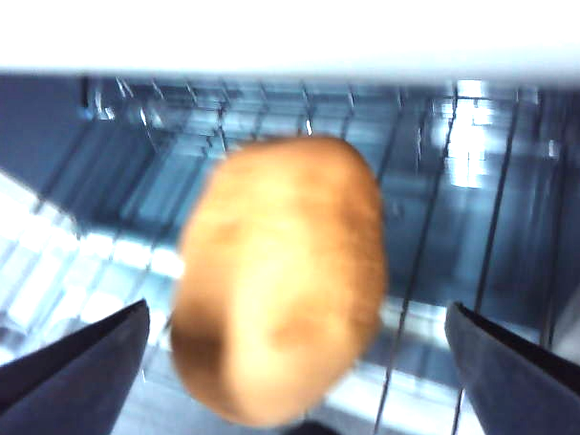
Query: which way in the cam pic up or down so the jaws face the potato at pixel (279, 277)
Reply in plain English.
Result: Camera frame says up.
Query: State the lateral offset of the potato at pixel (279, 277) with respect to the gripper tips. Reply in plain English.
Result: Probably 0.6 cm left.
